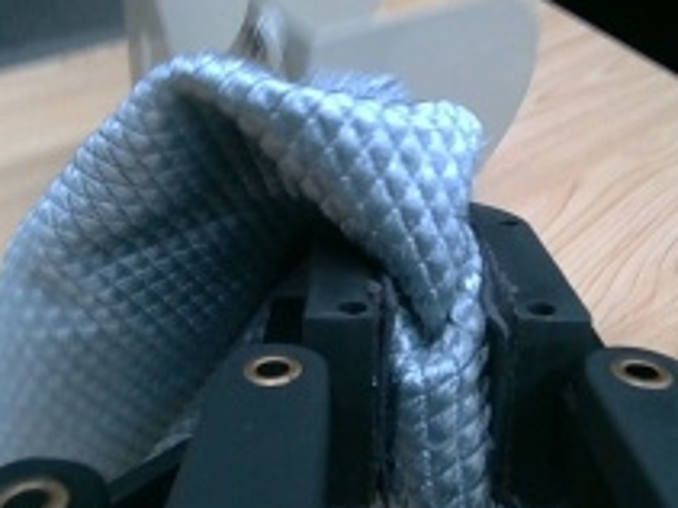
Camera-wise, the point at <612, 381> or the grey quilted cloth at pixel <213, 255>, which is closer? the point at <612, 381>
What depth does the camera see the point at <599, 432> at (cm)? ~6.7 centimetres
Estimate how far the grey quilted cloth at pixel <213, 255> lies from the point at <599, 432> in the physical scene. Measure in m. ~0.059 metres
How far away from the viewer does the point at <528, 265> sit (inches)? ~3.5 inches
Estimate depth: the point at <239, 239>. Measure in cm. ~10.3 centimetres
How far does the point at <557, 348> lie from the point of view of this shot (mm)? ~77 millimetres
